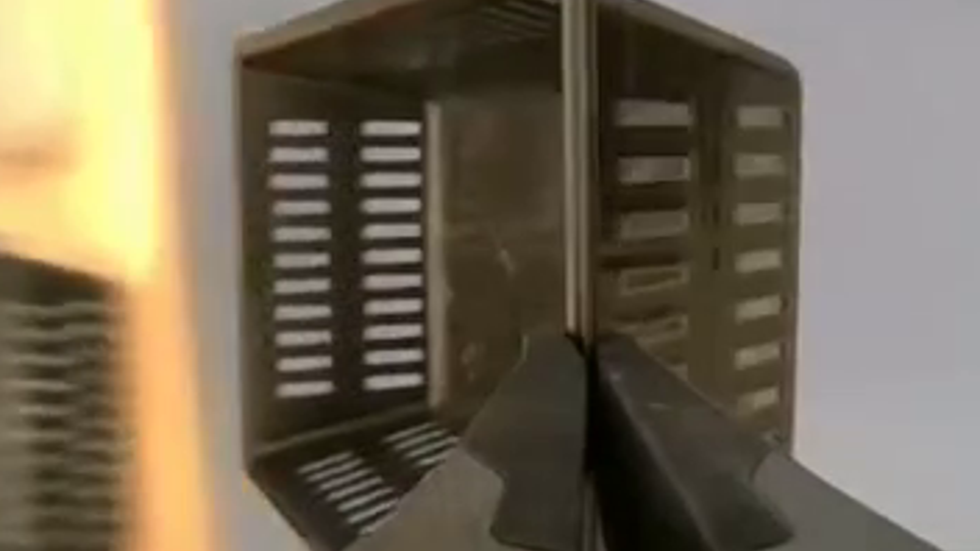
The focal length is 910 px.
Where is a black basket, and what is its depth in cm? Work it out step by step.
Pixel: (524, 140)
Endpoints: (247, 286), (798, 148)
Size in pixels = sqrt((798 - 247)**2 + (286 - 148)**2) = 568 px
Actual size ~ 11.3 cm
Distance = focal length * actual size / size in pixels = 910 * 11.3 / 568 = 18.1 cm
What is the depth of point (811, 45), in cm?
35.3
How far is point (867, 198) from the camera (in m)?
0.342
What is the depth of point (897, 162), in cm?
33.8
